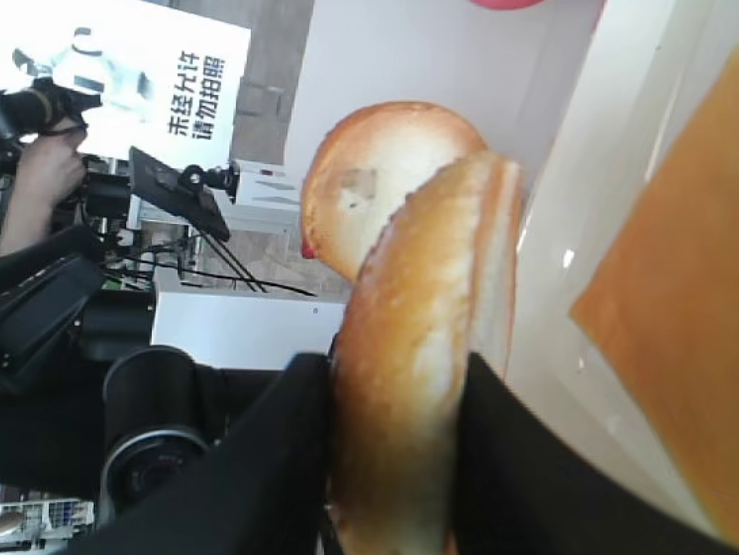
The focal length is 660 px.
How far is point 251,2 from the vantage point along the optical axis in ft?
11.751

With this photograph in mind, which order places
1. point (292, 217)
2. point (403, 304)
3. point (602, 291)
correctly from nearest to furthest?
point (403, 304)
point (602, 291)
point (292, 217)

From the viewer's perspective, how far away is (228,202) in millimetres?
1250

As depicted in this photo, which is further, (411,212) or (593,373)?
(593,373)

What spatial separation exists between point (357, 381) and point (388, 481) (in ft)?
0.055

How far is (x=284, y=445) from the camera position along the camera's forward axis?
8.6cm

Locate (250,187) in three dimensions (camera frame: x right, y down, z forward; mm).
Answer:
(-220, -166, 1227)

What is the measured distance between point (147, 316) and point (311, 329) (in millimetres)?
237

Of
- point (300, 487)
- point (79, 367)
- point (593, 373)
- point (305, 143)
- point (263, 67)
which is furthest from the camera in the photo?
point (263, 67)

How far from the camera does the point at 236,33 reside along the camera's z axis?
2751 millimetres

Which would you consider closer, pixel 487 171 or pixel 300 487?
pixel 300 487

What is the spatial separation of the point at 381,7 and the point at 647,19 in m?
0.282

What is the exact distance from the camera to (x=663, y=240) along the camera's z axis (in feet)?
0.569

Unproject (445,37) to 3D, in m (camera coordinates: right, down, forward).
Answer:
(0.045, -0.143, 0.391)

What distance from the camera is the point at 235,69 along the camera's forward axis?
2.754 m

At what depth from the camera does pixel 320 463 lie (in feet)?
0.354

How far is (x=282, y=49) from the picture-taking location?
337.0 centimetres

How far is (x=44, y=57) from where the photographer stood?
2556 millimetres

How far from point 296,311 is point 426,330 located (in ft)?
2.947

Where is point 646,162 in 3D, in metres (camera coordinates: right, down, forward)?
(0.105, -0.044, 0.249)

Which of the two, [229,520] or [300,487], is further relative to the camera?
[300,487]

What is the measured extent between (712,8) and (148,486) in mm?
364

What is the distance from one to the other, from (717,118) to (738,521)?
0.094 metres
